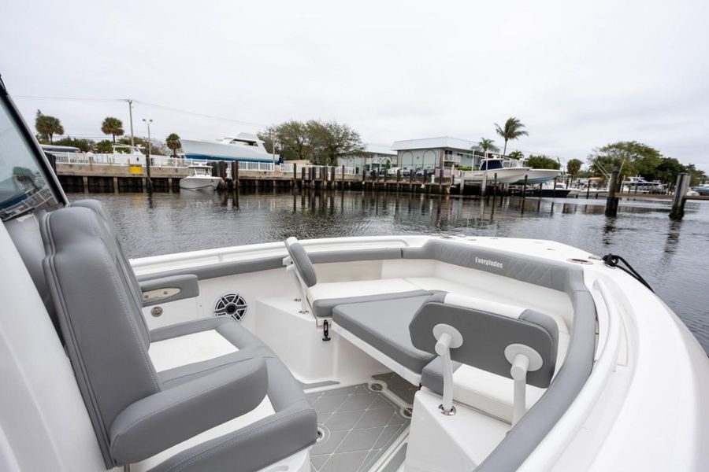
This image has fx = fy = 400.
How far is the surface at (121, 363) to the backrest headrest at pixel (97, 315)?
Roughly 18 centimetres
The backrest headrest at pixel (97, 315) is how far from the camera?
Roughly 131 centimetres
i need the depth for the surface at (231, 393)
Roughly 144 centimetres
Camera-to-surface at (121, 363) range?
Roughly 134 centimetres
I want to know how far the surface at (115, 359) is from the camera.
Roughly 133 centimetres
